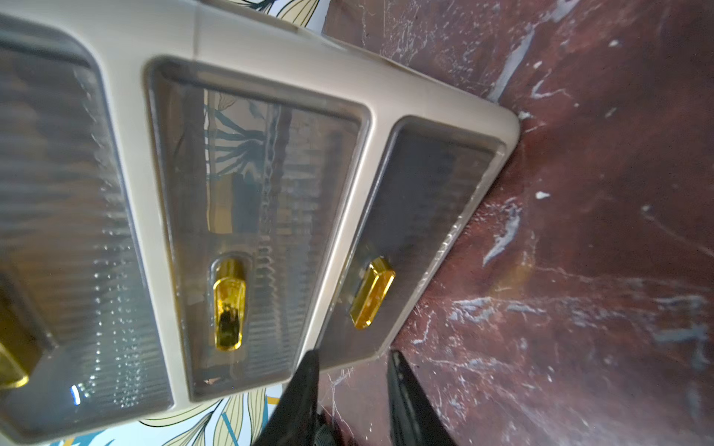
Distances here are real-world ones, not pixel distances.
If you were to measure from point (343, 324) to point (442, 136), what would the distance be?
0.393ft

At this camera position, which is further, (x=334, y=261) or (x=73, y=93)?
(x=334, y=261)

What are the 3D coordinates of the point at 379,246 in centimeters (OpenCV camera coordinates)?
(1.5, 1.3, 13.2)

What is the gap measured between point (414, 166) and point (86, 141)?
0.111 meters

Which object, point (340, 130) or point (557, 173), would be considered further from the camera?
point (557, 173)

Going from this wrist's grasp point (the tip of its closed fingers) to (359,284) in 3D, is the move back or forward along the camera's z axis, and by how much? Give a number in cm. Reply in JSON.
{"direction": "forward", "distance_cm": 5.0}

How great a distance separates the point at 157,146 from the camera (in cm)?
7.8

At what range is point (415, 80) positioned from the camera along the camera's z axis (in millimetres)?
95

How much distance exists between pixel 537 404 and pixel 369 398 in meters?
0.180

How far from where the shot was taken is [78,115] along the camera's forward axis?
6.9cm

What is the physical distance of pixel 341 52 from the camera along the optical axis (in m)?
0.083

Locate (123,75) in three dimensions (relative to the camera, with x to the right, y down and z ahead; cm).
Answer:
(-6.0, -3.6, 6.7)

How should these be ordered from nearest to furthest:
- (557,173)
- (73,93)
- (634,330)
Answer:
1. (73,93)
2. (634,330)
3. (557,173)

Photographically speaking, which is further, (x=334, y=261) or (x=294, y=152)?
(x=334, y=261)

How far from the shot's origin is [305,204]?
104 millimetres

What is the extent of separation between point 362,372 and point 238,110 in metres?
0.278

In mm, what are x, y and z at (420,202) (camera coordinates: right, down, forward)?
(35, -8, 125)

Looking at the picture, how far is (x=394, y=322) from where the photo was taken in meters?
0.191

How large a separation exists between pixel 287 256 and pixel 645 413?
146 millimetres

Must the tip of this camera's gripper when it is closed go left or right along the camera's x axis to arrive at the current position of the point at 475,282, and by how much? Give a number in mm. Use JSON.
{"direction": "right", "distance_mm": 76}

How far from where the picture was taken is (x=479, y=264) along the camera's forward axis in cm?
15.1

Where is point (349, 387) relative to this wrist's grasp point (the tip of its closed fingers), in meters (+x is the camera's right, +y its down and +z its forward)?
(-0.001, 0.140, 0.209)

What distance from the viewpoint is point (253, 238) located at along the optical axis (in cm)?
10.5

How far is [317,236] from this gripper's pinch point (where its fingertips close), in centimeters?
5.0

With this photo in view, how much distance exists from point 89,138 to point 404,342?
220 mm

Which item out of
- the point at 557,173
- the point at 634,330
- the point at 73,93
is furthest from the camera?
the point at 557,173

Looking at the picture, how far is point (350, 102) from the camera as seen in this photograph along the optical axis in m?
0.086
